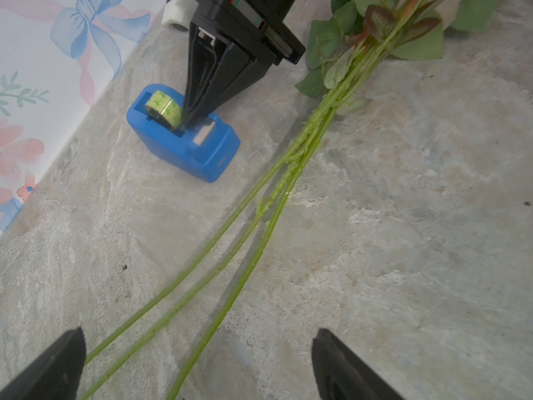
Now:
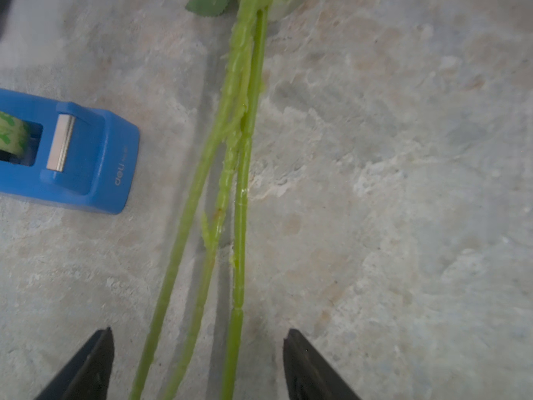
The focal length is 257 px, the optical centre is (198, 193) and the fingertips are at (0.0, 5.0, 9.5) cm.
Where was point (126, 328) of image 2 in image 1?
[192, 243]
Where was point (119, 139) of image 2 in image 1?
[229, 143]
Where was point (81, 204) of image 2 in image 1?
[196, 168]
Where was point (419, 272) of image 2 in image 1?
[366, 272]
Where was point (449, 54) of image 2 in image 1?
[432, 168]
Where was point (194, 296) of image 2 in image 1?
[236, 240]
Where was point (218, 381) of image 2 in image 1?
[233, 288]
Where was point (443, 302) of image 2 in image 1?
[372, 291]
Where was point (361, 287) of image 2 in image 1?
[332, 268]
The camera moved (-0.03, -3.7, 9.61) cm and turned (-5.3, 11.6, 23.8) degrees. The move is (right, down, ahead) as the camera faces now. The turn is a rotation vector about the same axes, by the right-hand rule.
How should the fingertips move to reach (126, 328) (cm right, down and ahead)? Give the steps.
In image 1: (192, 243)
Lens distortion: small
With the camera's turn undone = (192, 243) rotated by (5.3, -11.6, -23.8) degrees = (157, 229)
Parallax in y = 229 - 328 = -99 px
Pixels from centre = 229 - 193 = 36 px
Depth = (focal length · move down - pixels from centre · move ahead) / parallax = (257 · (-3.7) - 36 · 9.61) / (-99) = (-950.9 - 345.96) / (-99) = -1296.86 / (-99) = 13.1 cm
Right of the camera ≈ -3.7 cm
Down from the camera ≈ 6.4 cm
From the fingertips = (right, down, depth) - fingertips = (-3.7, 6.4, 13.1) - (0.0, 5.0, 9.5) = (-3.7, 1.4, 3.6) cm
Between the fingers? no
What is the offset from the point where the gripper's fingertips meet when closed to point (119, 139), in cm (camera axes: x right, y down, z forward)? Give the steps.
In image 1: (229, 143)
Lens distortion: small, but non-square pixels can throw off triangulation
Depth ≈ 13.8 cm
Right of the camera ≈ -4.3 cm
Down from the camera ≈ -2.7 cm
From the fingertips = (right, down, depth) - fingertips = (-4.3, -2.7, 13.8) - (0.0, 5.0, 9.5) = (-4.3, -7.7, 4.3) cm
Between the fingers? no
